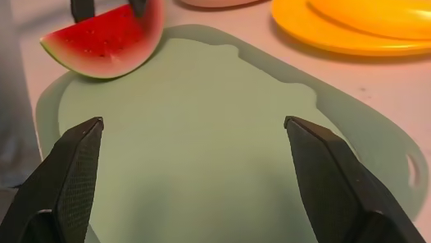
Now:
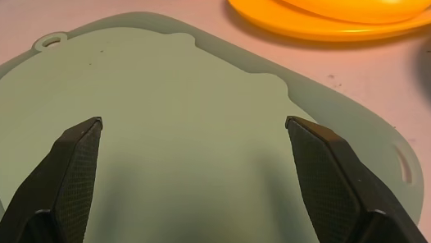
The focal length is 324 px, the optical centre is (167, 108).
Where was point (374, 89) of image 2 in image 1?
[403, 103]
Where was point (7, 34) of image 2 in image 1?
hidden
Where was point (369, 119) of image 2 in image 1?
[392, 130]
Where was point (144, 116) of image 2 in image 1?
[186, 117]
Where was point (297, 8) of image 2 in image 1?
[338, 23]
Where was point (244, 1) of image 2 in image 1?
[288, 16]
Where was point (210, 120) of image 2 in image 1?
[243, 123]
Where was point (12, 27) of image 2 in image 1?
hidden
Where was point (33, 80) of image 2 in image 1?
[98, 82]
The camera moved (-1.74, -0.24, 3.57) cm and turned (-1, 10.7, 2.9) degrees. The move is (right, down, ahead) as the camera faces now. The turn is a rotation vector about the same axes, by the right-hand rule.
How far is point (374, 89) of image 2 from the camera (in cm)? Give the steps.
Match in image 1: (403, 103)
Lens distortion: small
With the camera's turn undone = (403, 103) rotated by (1, -10.7, -2.9) degrees = (320, 89)
Shift in x = 320 − 374 = -54 px
Pixels from centre = 320 − 167 = 153 px
Depth = (focal length × move right − pixels from centre × move ahead) / shift = (324 × (-1.74) − 153 × 3.57) / (-54) = (-563.76 − 546.21) / (-54) = -1109.97 / (-54) = 20.6 cm
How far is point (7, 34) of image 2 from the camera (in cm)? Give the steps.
Match in image 1: hidden, so can't triangulate
Depth by eye ≈ 35.8 cm
